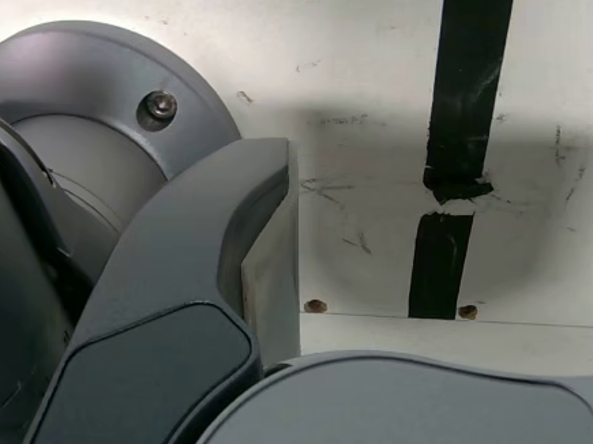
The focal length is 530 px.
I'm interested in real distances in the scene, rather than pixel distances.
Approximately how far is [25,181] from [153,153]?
0.223 feet

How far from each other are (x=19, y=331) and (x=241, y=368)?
56mm

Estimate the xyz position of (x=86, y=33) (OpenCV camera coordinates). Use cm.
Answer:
(-6.4, -5.7, 15.7)

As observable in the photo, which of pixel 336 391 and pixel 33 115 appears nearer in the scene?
pixel 336 391

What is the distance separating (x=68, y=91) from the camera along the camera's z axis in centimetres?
15.9

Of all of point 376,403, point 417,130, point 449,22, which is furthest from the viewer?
point 417,130

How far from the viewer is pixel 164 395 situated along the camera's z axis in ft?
0.21

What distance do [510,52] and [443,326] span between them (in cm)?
11.6

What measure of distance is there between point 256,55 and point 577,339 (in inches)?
6.87

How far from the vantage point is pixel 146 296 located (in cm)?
7.7

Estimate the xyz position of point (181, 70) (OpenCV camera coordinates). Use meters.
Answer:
(-0.036, -0.047, 0.163)

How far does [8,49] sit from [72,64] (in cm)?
2.2

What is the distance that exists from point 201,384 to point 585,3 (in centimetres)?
14.8

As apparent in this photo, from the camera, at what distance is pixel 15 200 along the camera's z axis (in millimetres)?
101

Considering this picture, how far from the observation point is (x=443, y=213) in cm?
19.3

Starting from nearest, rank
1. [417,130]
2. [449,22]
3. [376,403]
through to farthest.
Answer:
[376,403] → [449,22] → [417,130]

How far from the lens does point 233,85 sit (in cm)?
17.0

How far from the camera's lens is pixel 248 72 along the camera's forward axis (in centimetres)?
16.8

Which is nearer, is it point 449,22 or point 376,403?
point 376,403

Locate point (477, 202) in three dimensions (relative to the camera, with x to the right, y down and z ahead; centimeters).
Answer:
(6.4, -0.7, 18.9)

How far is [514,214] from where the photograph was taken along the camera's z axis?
19.1cm

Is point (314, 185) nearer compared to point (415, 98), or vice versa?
point (415, 98)

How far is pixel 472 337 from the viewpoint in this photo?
0.23 metres
